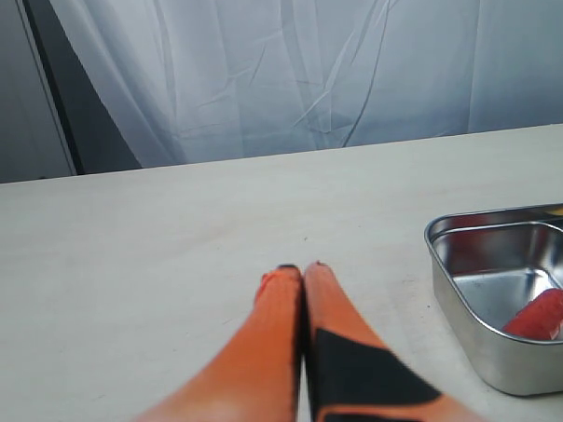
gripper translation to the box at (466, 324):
Right 11.7 cm; down 13.8 cm; forward 16.7 cm
